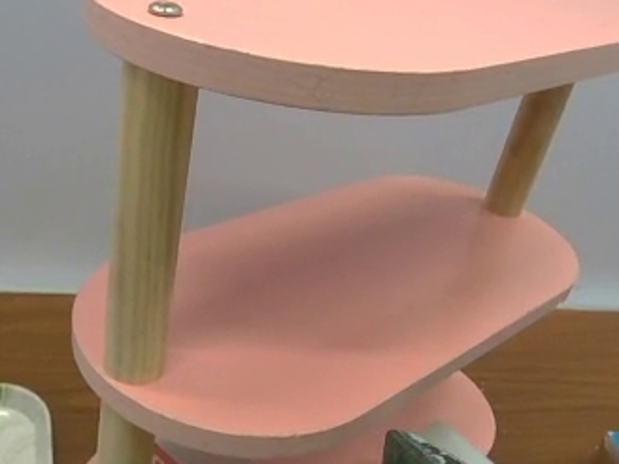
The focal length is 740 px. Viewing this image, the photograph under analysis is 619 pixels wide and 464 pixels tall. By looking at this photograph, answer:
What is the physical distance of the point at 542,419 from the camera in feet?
2.300

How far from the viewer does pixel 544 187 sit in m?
0.847

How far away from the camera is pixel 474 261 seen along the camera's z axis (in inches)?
20.50

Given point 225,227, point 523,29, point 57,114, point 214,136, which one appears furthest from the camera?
point 214,136

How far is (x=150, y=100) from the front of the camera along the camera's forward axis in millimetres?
277

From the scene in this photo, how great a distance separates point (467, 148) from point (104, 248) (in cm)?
39.0

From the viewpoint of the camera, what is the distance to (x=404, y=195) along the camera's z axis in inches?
23.60

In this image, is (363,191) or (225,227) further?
(363,191)

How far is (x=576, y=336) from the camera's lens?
846 mm

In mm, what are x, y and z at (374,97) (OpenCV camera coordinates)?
(21, -45, 260)

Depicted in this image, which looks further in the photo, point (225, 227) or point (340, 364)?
point (225, 227)

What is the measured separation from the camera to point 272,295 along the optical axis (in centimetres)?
43.3

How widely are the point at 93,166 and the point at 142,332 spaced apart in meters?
0.415

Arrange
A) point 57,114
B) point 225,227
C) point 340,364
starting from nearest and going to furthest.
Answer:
1. point 340,364
2. point 225,227
3. point 57,114

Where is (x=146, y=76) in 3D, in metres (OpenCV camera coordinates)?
(-0.060, -0.057, 0.272)

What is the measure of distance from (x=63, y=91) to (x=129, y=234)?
41.0 cm

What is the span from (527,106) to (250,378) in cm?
31.9

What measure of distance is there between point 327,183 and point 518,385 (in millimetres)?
277

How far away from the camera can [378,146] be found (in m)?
0.778

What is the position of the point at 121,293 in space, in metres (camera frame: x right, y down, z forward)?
(-0.083, 0.027, 0.318)

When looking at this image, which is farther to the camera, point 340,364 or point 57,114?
point 57,114

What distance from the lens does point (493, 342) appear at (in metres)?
0.449

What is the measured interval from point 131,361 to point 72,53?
406 millimetres
